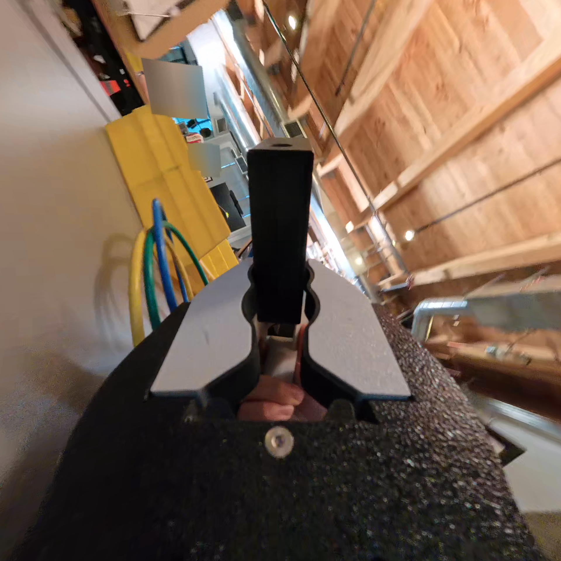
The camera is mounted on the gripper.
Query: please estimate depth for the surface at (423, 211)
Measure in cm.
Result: 317.1 cm
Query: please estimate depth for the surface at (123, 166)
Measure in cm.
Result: 34.7 cm
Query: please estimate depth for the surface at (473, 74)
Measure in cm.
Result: 209.2 cm
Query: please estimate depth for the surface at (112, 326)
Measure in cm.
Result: 14.9 cm
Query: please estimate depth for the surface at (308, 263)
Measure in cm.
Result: 11.9 cm
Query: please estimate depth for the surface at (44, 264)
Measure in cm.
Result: 11.8 cm
